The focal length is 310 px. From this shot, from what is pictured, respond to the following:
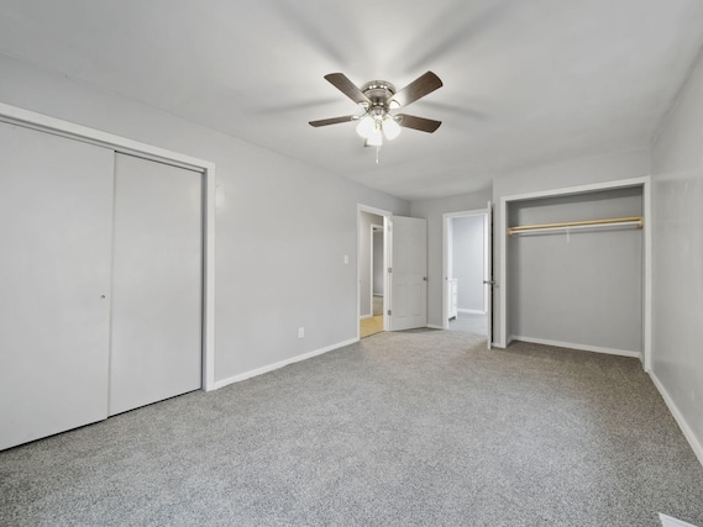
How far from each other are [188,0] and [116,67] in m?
0.89

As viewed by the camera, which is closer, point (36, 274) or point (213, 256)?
point (36, 274)

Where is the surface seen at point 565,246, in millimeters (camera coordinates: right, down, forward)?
(2955, -238, 4093)

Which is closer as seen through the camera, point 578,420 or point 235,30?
point 235,30

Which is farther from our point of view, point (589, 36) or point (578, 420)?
point (578, 420)

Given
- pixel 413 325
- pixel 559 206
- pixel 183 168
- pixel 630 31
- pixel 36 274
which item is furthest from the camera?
pixel 413 325

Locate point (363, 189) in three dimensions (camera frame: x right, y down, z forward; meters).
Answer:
(0.21, -1.15, 4.74)

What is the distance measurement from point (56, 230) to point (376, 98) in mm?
2325

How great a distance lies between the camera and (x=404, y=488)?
5.13ft

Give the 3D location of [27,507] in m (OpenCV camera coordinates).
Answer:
(-1.53, 1.16, 1.52)

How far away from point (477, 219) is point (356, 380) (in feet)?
18.6

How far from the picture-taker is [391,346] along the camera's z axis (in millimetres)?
4287

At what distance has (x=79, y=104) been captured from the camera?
2.21 metres

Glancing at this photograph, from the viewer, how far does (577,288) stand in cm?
401

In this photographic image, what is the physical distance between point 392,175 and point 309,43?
262 cm

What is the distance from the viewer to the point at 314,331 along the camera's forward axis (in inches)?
154

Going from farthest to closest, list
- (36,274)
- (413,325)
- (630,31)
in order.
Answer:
(413,325), (36,274), (630,31)

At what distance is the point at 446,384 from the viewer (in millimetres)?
2893

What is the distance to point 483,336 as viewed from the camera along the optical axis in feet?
15.9

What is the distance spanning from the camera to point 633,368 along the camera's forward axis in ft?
10.5

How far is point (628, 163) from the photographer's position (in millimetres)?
3267

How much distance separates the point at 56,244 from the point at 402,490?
264cm

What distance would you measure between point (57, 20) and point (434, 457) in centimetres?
317
